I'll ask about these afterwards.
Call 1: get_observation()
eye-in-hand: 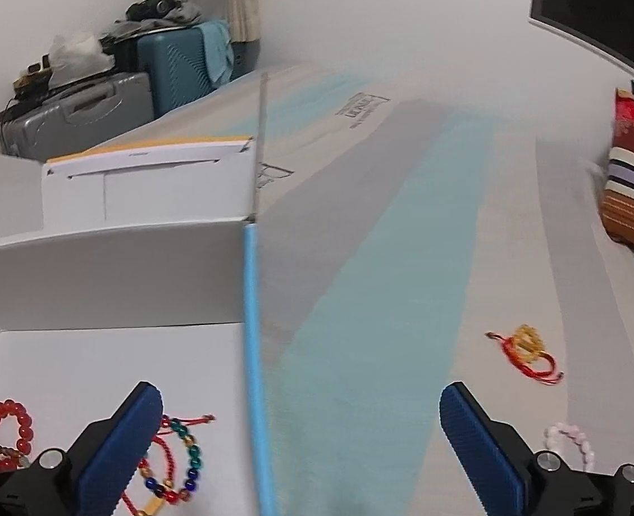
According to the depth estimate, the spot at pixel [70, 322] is 285 millimetres from the camera.
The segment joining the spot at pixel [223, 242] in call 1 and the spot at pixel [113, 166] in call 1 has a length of 300 millimetres.
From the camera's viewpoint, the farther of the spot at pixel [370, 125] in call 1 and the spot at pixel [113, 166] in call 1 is the spot at pixel [370, 125] in call 1.
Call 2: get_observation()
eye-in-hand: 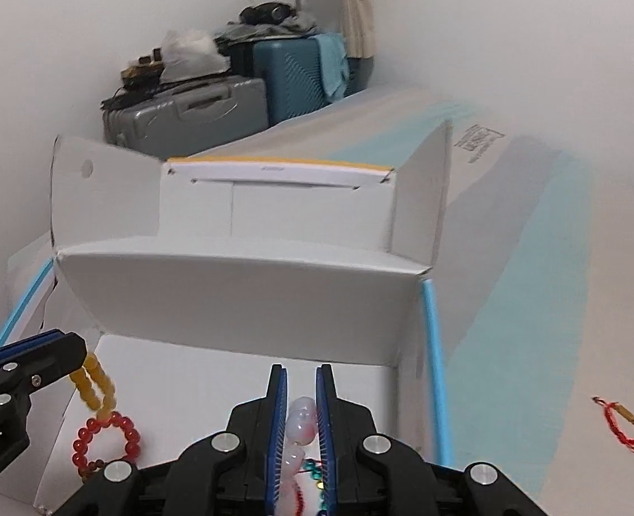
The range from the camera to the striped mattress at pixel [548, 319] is 375 millimetres.
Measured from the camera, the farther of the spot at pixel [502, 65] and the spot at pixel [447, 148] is the spot at pixel [502, 65].
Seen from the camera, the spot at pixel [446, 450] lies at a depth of 146 millimetres.
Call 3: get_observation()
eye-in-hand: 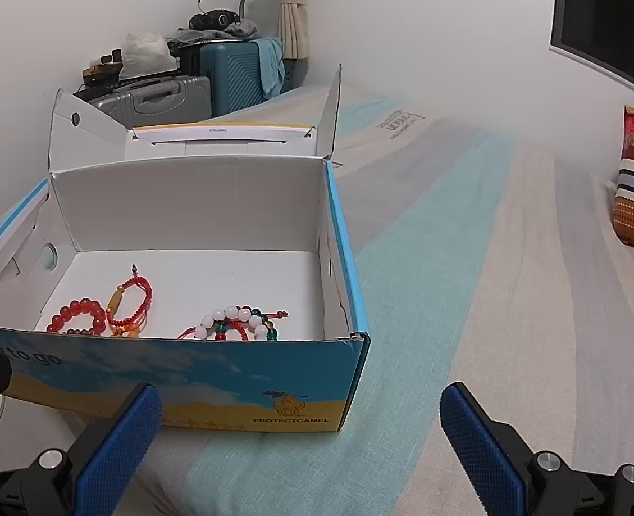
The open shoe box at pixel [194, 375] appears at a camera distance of 182 millimetres.
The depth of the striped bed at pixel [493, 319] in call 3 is 346 millimetres.
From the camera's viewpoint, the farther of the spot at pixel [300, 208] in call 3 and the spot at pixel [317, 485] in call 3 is the spot at pixel [300, 208] in call 3.
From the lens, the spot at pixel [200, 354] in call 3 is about 169 millimetres away.
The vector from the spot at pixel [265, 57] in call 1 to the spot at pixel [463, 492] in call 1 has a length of 1440 millimetres.
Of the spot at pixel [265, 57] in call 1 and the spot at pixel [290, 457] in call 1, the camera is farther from the spot at pixel [265, 57] in call 1.
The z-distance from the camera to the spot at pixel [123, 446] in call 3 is 72 millimetres.
